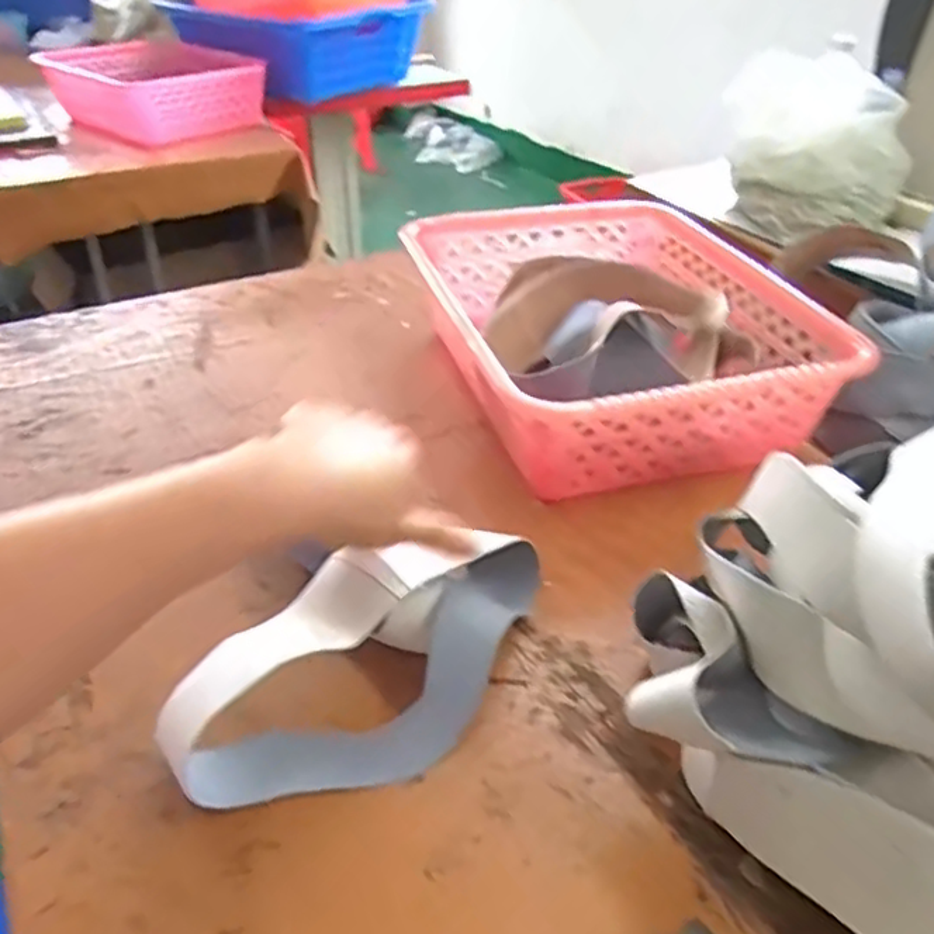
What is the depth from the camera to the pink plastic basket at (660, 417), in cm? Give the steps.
Edge pixels: (479, 405), (870, 342)
Actual size across the line of sight: about 39.2 cm
Size in pixels = sqrt((870 - 479)^2 + (405 - 342)^2) = 396 px
Focal length: about 810 px
Depth = focal length * actual size / size in pixels = 810 * 39.2 / 396 = 80.2 cm
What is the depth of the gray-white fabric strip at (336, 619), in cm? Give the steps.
Edge pixels: (186, 796), (533, 547)
Actual size across the line of sight: about 26.0 cm
Size in pixels = sqrt((533 - 186)^2 + (796 - 547)^2) = 427 px
Depth = focal length * actual size / size in pixels = 810 * 26.0 / 427 = 49.3 cm
